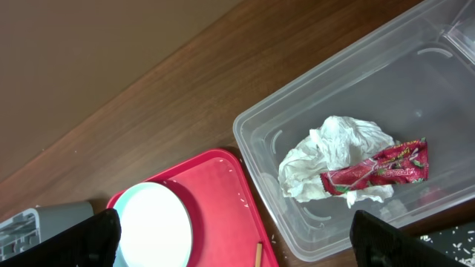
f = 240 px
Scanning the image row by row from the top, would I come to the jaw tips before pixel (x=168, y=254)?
Yes.
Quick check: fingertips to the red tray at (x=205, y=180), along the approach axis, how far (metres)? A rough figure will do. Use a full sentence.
Projected onto the approach axis, the distance from the fingertips to the red tray at (x=205, y=180) comes to 0.27 m.
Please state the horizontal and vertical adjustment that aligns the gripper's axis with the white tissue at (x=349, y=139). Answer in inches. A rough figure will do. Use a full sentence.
To line the gripper up with the white tissue at (x=349, y=139) in its own frame, it should move 6 in right and 3 in down.
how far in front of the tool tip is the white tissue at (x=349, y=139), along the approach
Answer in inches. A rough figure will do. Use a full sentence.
Only counting the approach direction, the white tissue at (x=349, y=139) is forward of the fingertip plane by 8 in.
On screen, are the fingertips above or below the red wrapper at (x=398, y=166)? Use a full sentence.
The fingertips appear below the red wrapper at (x=398, y=166) in the picture.
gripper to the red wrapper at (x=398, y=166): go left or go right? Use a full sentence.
To grasp the red wrapper at (x=398, y=166), the jaws have to slide right.
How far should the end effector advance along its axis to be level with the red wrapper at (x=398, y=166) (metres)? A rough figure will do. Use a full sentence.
The approach depth from the fingertips to the red wrapper at (x=398, y=166) is about 0.18 m.
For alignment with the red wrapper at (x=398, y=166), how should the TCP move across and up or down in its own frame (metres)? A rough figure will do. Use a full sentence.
The sideways and vertical offset from the gripper's axis to the red wrapper at (x=398, y=166) is 0.20 m right and 0.09 m down.
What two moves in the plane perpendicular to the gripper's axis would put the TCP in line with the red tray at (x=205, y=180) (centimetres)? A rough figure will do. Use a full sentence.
In the tool frame, pointing the fingers straight at the red tray at (x=205, y=180) calls for a shift of 5 cm left and 18 cm down.
